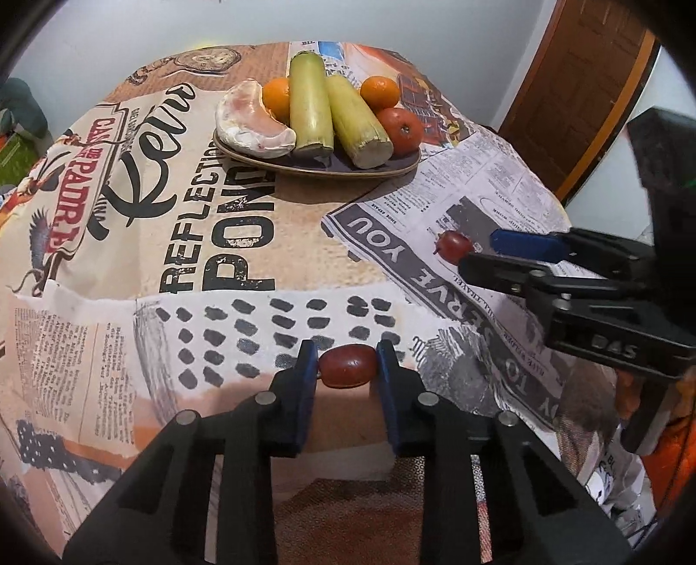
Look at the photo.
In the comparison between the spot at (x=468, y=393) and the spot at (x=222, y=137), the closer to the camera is the spot at (x=468, y=393).
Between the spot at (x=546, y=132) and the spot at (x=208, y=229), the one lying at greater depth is the spot at (x=546, y=132).
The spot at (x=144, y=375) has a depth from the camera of 10.1 cm.
